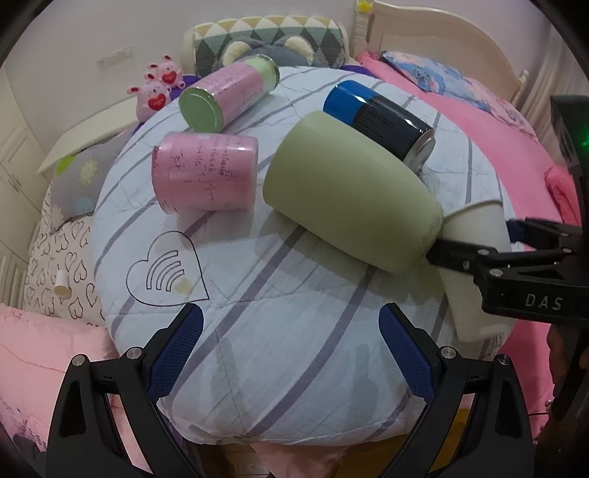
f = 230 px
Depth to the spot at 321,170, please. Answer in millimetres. 116
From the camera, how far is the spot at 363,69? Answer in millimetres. 733
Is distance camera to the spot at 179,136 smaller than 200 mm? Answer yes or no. yes
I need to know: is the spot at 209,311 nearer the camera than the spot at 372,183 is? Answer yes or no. no
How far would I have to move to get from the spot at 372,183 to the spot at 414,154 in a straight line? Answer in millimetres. 95
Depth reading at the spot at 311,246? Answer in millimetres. 160
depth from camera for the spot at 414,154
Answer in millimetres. 166
